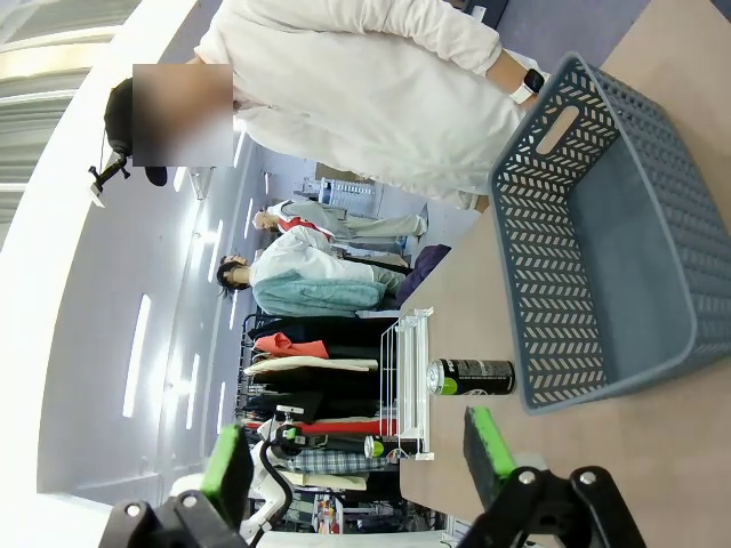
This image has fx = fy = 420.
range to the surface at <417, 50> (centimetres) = 68.6
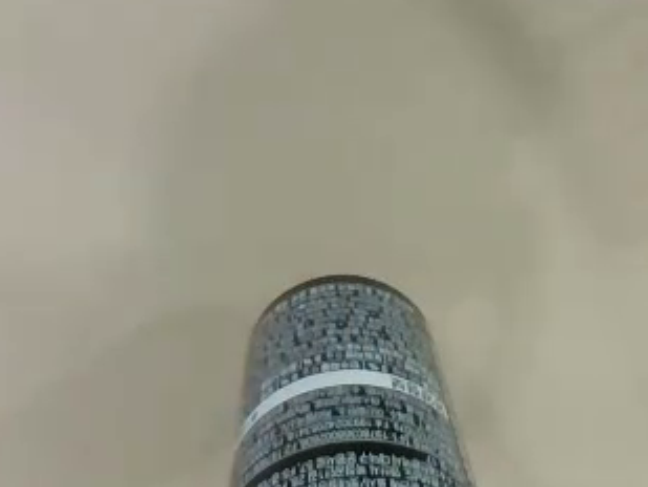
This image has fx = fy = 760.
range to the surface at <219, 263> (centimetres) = 25.5
